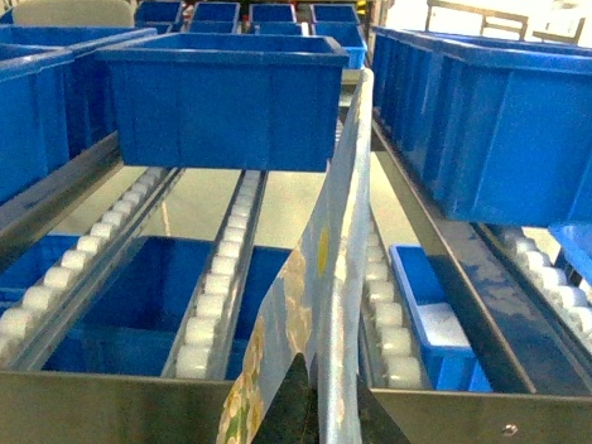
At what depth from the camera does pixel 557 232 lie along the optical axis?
0.53m

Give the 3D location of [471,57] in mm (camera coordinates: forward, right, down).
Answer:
(499, 167, -156)

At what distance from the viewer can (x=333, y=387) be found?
3.13 inches

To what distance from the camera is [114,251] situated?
558 mm

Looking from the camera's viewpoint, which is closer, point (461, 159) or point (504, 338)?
point (504, 338)

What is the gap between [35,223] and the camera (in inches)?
21.63

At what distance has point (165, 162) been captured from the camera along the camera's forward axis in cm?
75.1

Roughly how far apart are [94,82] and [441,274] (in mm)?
563

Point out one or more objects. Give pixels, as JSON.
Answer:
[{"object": "bag", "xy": [336, 227]}]

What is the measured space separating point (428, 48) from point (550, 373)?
431 millimetres

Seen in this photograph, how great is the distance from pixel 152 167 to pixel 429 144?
0.40m

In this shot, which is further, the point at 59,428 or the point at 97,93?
the point at 97,93

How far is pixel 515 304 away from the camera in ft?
1.32

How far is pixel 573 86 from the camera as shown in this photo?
1.584 feet

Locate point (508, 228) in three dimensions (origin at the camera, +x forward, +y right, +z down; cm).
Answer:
(56.0, 23.0, 0.9)

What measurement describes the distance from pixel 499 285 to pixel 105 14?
1.63m

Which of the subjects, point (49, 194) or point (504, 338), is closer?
point (504, 338)

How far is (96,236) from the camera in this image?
0.55m
